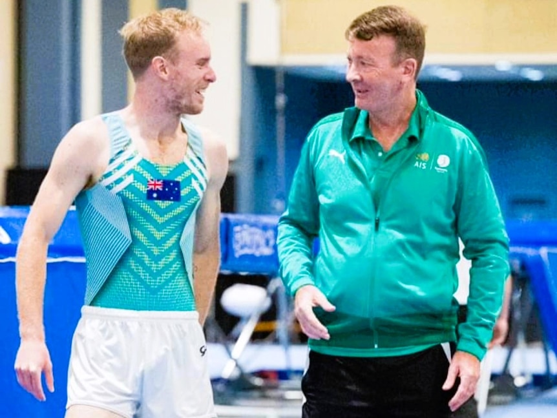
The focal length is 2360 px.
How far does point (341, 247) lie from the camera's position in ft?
17.5

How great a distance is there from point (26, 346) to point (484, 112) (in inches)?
928

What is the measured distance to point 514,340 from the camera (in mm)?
14422

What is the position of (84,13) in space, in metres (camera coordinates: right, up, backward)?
(-1.47, 1.48, -17.84)

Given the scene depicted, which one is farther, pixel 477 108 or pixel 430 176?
pixel 477 108

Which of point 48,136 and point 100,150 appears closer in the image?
point 100,150

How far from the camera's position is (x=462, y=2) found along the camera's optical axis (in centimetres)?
2139

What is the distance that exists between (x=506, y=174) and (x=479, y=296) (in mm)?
23211

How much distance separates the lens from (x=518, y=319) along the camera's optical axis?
49.7ft

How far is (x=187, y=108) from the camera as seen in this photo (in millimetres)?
5770

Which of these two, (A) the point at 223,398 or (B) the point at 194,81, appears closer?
(B) the point at 194,81

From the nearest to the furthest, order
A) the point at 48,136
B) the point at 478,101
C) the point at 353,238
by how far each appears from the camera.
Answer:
the point at 353,238 → the point at 48,136 → the point at 478,101

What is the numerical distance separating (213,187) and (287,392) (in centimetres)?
862

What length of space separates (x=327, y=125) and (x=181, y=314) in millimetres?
569

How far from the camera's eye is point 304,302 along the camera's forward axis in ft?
17.0

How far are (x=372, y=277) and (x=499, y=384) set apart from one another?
9410mm

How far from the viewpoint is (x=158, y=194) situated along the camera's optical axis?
5.60m

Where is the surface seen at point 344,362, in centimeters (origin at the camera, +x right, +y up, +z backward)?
(15, -35, -534)

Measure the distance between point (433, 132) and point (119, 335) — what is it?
0.87m

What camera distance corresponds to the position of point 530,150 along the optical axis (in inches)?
1117

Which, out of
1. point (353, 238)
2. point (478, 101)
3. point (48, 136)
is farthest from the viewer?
point (478, 101)

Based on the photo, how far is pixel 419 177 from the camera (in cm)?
534

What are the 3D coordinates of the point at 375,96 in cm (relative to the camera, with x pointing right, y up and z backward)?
(22, 26, -538)
